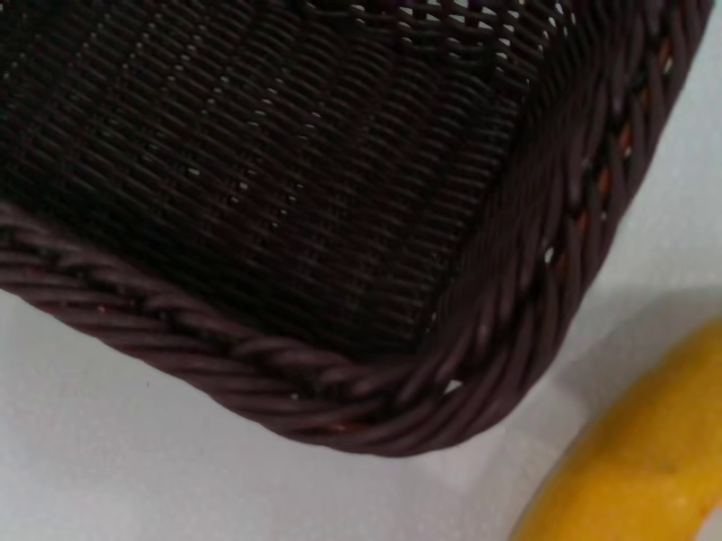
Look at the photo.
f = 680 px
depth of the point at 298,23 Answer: About 14.1 inches
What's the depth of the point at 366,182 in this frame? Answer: About 12.8 inches
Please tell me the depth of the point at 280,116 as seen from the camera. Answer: About 13.3 inches
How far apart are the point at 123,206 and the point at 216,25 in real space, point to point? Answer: About 4.3 inches
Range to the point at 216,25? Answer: About 14.1 inches
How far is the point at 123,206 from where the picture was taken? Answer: About 12.8 inches
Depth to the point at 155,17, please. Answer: About 14.2 inches
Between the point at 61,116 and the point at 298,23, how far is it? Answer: About 5.0 inches
